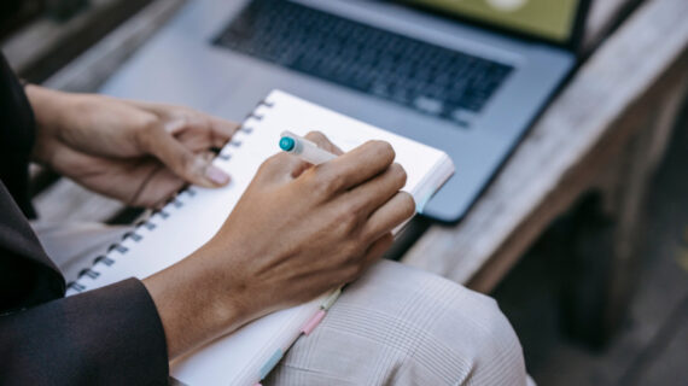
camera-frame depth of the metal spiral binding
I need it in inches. 26.3 inches
